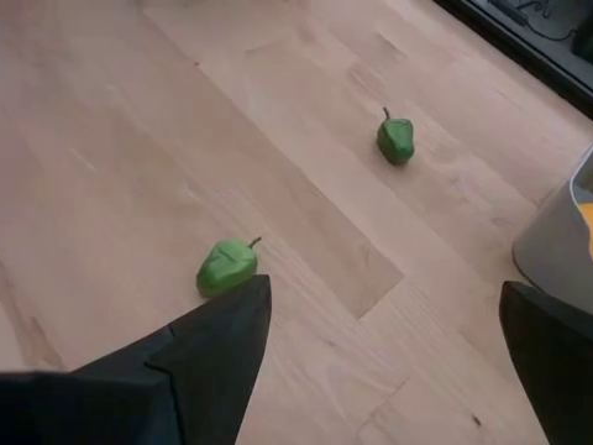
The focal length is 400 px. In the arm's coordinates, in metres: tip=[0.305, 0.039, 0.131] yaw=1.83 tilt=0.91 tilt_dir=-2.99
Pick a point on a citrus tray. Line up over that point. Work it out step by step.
Citrus tray: at (573, 235)
Where the gripper would land: (334, 384)
Error right in the picture ≈ 0.143 m
Error up in the picture ≈ 0.083 m
Picture right, in the arm's axes = (cos(yaw), sin(yaw)) = (cos(1.83), sin(1.83)) = (-0.256, 0.967)
Picture up, in the arm's axes = (-sin(yaw), cos(yaw)) = (-0.967, -0.256)
Move = error right · picture right + error up · picture up = 0.143 · (-0.256, 0.967) + 0.083 · (-0.967, -0.256) = (-0.117, 0.117) m
Target = tip + move = (0.305, 0.039) + (-0.117, 0.117) = (0.188, 0.156) m
Distance to move = √((-0.117)² + 0.117²) = 0.165 m
Already lined up (within 0.02 m)? 0.165 ≥ 0.02, so no
